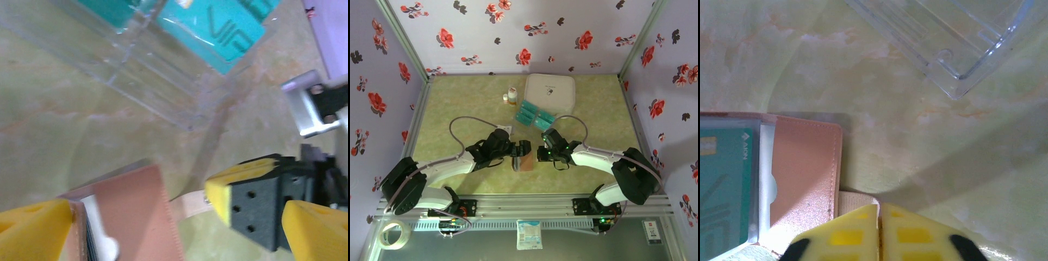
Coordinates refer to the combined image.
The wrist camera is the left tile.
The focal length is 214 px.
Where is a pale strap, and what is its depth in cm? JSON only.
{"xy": [190, 206], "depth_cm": 21.6}
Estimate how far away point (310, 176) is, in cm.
13.8
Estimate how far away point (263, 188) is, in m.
0.147
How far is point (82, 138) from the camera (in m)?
0.173
